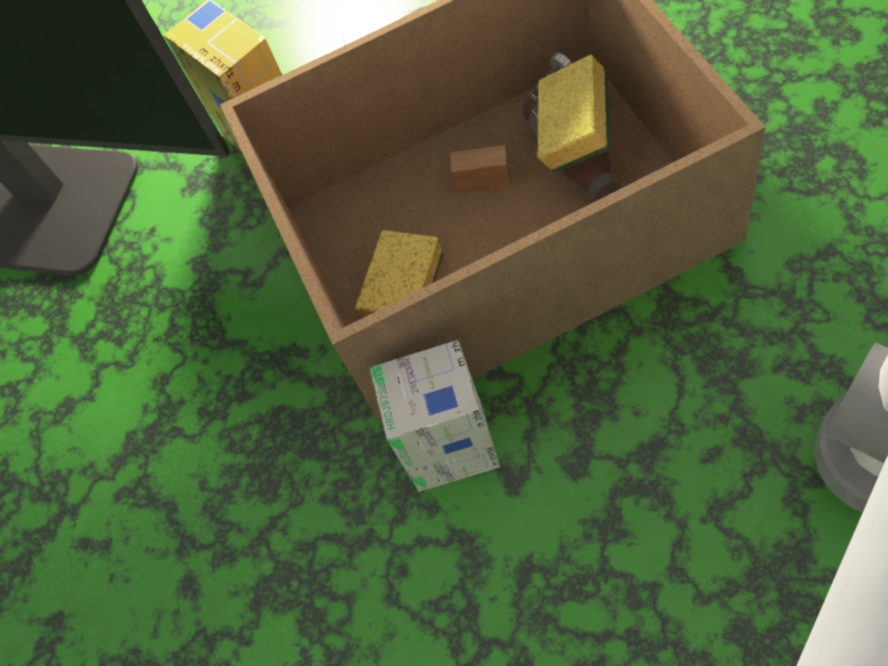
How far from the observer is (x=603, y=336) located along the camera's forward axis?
922 mm

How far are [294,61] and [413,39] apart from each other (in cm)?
27.4

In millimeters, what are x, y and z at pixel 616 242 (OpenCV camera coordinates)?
(150, -79, 838)

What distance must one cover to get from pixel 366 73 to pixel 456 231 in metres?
0.18

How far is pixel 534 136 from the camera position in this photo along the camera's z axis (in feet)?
3.43

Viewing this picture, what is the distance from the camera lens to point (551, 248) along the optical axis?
0.80 meters

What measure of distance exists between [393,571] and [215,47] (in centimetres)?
54.8

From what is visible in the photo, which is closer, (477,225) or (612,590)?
(612,590)

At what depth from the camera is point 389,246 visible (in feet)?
3.19

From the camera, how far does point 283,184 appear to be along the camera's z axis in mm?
1028

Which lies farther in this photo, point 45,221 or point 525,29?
point 45,221

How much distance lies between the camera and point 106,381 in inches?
39.34

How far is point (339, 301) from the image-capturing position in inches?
39.01

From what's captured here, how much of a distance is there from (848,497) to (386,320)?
0.41m

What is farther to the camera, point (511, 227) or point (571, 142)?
point (511, 227)

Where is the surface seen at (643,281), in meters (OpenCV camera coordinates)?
(0.191, -0.049, 0.918)

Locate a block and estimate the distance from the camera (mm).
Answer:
(480, 169), 994 mm

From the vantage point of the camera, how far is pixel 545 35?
102.3cm
